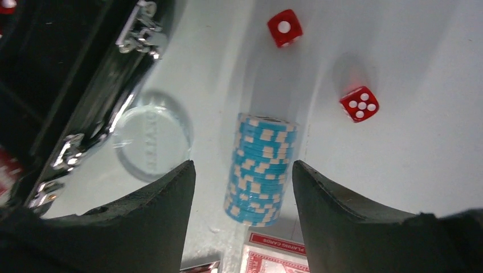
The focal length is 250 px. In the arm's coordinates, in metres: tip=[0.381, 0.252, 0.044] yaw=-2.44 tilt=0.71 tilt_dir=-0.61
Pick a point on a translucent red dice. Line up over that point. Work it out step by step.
Translucent red dice: at (284, 24)
Where the gripper would land: (242, 166)
Error right in the image ≈ 0.023 m
Error up in the image ≈ 0.084 m
Image right, in the arm's axes = (cos(yaw), sin(yaw)) = (cos(-2.44), sin(-2.44)) = (-0.764, -0.645)
Image up, in the arm's axes = (-sin(yaw), cos(yaw)) = (0.645, -0.764)
Move = error right × image right + error up × image up = 0.023 × (-0.764, -0.645) + 0.084 × (0.645, -0.764) = (0.037, -0.079) m
New position = tip + move = (0.381, 0.252) + (0.037, -0.079) = (0.418, 0.173) m
Length of the move = √(0.037² + (-0.079)²) = 0.087 m
Lined up already (within 0.02 m)? 0.087 ≥ 0.02, so no
